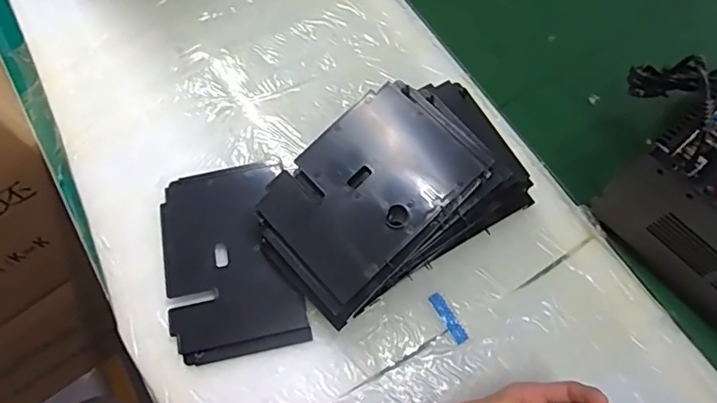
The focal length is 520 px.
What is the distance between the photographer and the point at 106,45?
60.3cm

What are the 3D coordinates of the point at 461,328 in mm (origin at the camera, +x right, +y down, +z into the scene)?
(93, 116, 473)

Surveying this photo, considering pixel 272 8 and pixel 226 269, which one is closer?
pixel 226 269

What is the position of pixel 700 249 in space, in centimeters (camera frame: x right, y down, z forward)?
(28.2, 4.0, 42.9)

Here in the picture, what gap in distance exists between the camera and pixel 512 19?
2.251 ft

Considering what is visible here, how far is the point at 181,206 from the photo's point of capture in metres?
0.52

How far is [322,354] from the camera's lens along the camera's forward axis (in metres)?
0.47

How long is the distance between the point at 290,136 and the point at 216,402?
0.27m

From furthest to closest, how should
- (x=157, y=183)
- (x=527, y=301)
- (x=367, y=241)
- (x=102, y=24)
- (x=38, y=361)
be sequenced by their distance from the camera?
(x=38, y=361) → (x=102, y=24) → (x=157, y=183) → (x=527, y=301) → (x=367, y=241)

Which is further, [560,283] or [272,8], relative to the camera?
[272,8]

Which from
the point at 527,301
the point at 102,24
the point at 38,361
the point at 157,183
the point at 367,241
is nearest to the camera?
the point at 367,241

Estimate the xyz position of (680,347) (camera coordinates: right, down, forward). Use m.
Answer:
(0.287, 0.131, 0.465)

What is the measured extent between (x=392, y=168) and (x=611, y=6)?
15.59 inches

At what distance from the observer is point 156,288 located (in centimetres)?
48.7

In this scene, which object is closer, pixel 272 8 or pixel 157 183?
pixel 157 183

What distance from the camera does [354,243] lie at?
1.434ft

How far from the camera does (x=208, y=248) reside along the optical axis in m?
0.49

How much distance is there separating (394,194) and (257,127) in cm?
19.5

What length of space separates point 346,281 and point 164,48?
36.7 centimetres

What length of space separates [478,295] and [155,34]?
46.5 cm

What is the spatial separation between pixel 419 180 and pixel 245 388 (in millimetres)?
239

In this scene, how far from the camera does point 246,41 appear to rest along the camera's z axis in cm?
60.1

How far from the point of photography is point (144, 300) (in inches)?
19.23
